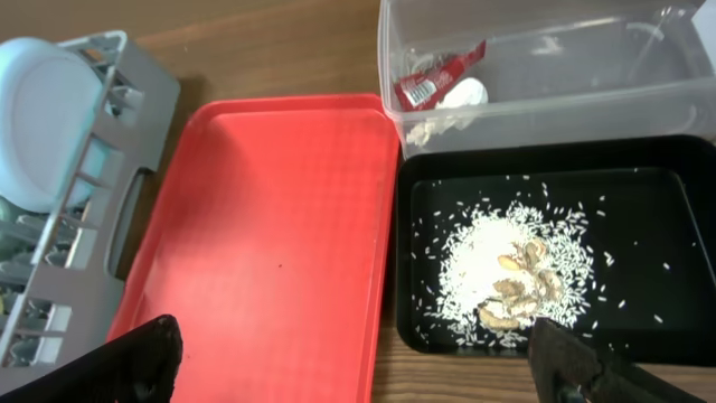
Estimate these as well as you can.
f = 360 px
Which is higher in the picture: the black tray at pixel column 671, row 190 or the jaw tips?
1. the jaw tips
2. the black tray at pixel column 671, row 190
2
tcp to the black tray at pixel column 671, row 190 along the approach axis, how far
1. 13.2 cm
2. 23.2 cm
2
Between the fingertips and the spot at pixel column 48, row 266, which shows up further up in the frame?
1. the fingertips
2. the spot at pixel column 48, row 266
2
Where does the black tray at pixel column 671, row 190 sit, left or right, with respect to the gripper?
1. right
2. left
1
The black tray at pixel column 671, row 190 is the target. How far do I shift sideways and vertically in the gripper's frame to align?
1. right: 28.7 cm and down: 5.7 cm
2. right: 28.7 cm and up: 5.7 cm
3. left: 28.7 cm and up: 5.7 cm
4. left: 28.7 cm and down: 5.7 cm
1
